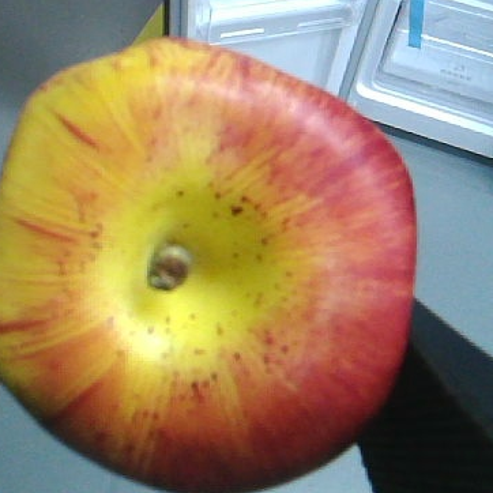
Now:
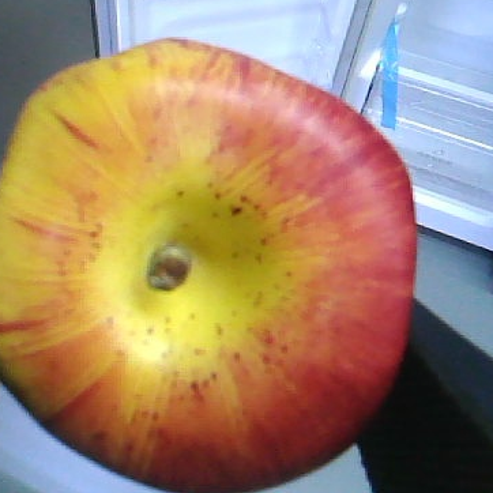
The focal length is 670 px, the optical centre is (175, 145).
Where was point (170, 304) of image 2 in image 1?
moved
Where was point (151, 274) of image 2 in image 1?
moved
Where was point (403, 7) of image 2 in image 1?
out of view
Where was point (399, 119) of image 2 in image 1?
[424, 36]
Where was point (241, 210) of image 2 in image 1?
moved
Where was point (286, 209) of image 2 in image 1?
moved
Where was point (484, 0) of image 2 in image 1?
out of view
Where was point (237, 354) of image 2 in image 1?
moved
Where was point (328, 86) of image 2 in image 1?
out of view
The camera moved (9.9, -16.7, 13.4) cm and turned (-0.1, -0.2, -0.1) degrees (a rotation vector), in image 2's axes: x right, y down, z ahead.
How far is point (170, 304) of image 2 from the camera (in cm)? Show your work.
Match in image 1: it moved, so can't triangulate
Estimated depth ≈ 9.9 cm
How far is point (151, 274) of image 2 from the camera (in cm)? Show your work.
Match in image 1: it moved, so can't triangulate
Estimated depth ≈ 10.0 cm
